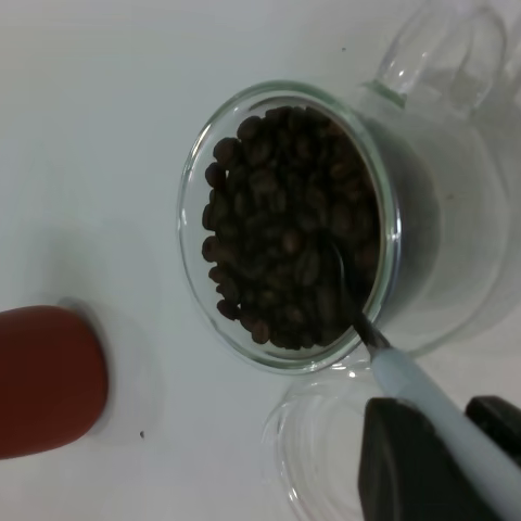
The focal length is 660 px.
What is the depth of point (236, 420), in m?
0.329
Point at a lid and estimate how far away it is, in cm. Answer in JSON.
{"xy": [313, 433], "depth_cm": 29.2}
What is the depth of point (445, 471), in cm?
9.6
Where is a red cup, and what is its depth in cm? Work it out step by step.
Pixel: (18, 385)
Endpoints: (3, 313), (31, 452)
Span in the image = sqrt((31 - 3)^2 + (452 - 313)^2) = 142 px
Physical span: about 8.4 cm
Distance = focal length * physical span / span in the image = 660 * 8.4 / 142 = 39.0 cm
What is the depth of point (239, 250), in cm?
22.1
